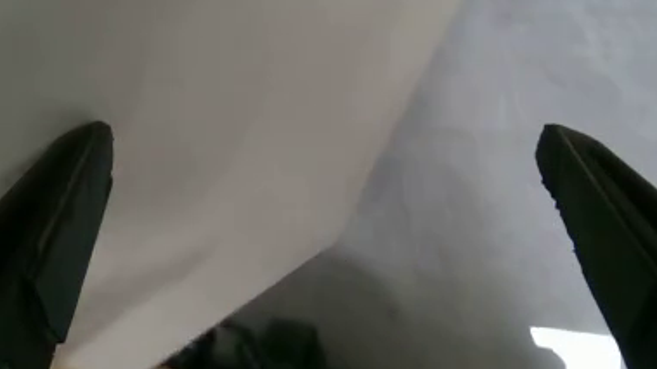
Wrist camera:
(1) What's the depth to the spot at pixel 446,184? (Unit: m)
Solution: 0.654 meters
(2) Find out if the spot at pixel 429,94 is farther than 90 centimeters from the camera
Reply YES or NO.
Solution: NO
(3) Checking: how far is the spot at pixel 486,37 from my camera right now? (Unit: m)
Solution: 0.638 meters
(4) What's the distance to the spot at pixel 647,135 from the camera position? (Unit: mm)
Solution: 652 millimeters
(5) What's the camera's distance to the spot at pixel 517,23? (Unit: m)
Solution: 0.630 meters
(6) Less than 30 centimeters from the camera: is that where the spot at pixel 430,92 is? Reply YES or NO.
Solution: NO
